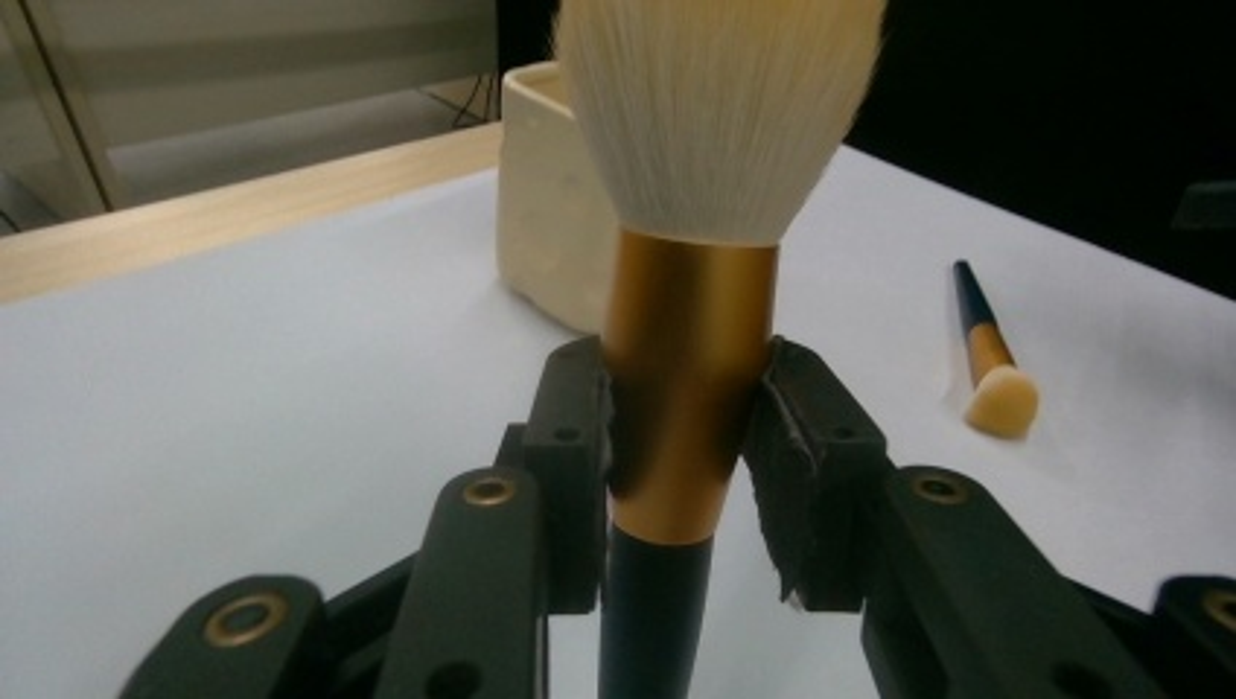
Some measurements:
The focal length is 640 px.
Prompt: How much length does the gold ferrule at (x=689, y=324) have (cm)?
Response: Maybe 4.1 cm.

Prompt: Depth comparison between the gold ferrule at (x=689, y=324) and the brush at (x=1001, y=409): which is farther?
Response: That would be the brush.

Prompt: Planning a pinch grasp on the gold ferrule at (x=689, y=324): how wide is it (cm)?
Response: Best guess: 1.8 cm.

